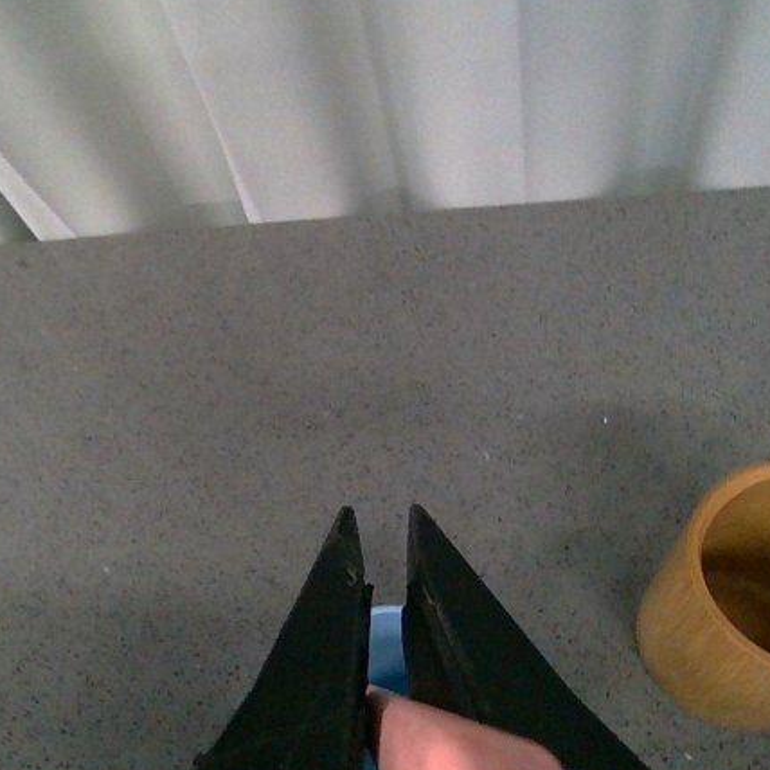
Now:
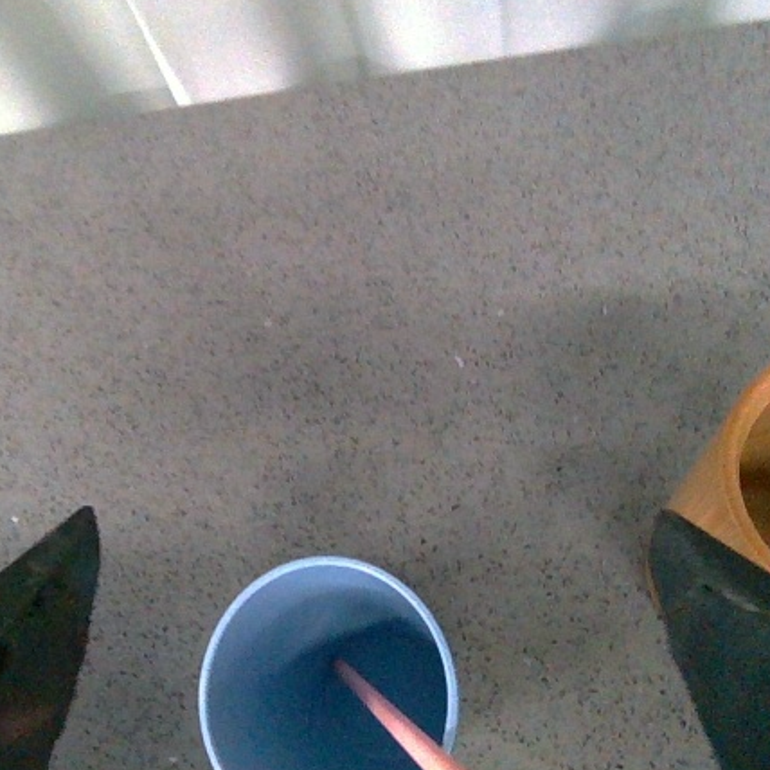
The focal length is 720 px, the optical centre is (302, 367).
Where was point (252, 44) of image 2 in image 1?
[318, 179]
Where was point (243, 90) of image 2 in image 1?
[306, 214]
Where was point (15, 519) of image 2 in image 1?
[106, 569]
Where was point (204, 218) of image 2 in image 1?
[271, 321]
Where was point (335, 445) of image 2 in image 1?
[382, 519]
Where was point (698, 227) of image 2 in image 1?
[682, 355]
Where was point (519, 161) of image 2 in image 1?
[537, 290]
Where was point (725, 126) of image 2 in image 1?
[704, 274]
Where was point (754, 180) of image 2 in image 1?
[727, 320]
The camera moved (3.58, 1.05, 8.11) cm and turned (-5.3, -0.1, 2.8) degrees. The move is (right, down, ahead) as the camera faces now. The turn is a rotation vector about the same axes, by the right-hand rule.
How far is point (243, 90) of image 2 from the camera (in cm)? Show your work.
In image 1: (306, 214)
Lens distortion: small
Corrected for the turn = (306, 214) rotated by (5.3, 0.1, -2.8) degrees = (298, 143)
Parallax in x = 298 - 243 = 55 px
Pixels from centre = 298 - 302 = -4 px
Depth = (focal length * move right - pixels from centre * move ahead) / parallax = (720 * 3.58 - (-4) * 8.11) / 55 = (2577.6 - (-32.44)) / 55 = 2610.04 / 55 = 47.5 cm
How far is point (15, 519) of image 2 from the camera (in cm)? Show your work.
In image 1: (106, 569)
Lens distortion: small
Corrected for the turn = (106, 569) rotated by (5.3, 0.1, -2.8) degrees = (120, 508)
Parallax in x = 120 - 15 = 105 px
Pixels from centre = 120 - 302 = -182 px
Depth = (focal length * move right - pixels from centre * move ahead) / parallax = (720 * 3.58 - (-182) * 8.11) / 105 = (2577.6 - (-1476.02)) / 105 = 4053.62 / 105 = 38.6 cm
